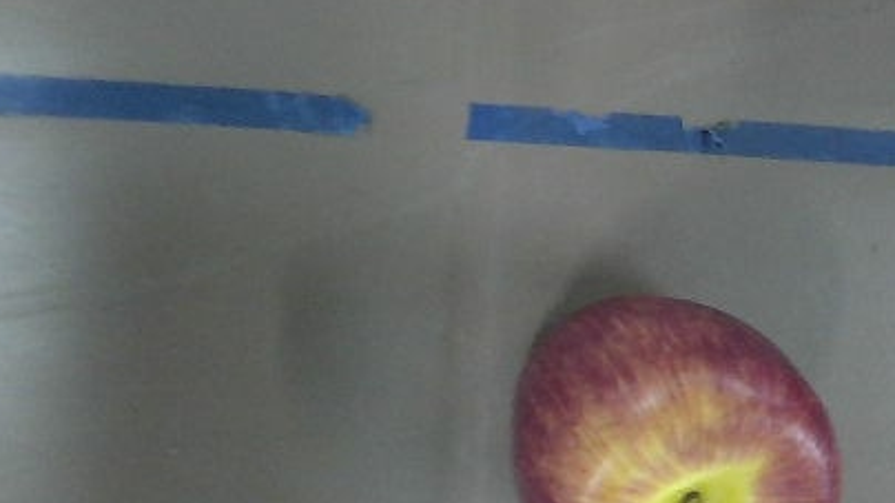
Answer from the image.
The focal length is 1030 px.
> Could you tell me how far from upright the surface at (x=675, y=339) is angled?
~16°
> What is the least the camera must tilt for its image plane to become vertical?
~77°
